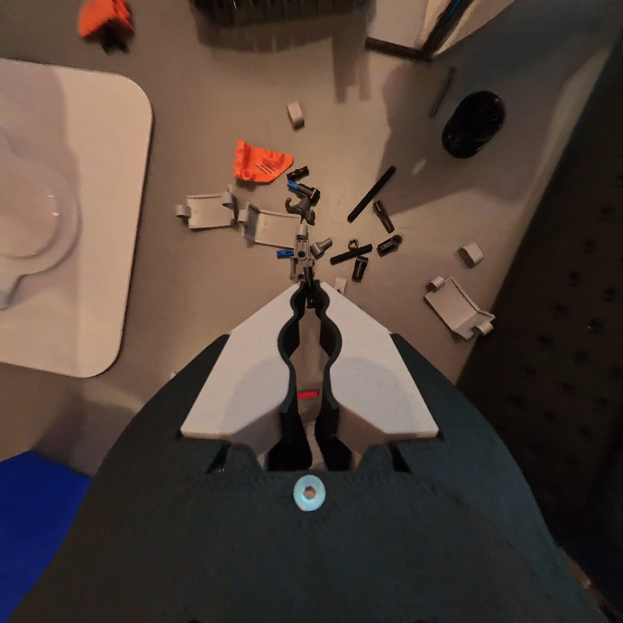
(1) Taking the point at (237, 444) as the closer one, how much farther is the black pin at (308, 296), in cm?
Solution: 6.5
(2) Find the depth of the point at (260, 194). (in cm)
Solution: 19.3
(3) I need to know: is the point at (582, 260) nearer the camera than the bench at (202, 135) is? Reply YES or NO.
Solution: YES
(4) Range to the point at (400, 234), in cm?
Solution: 18.8
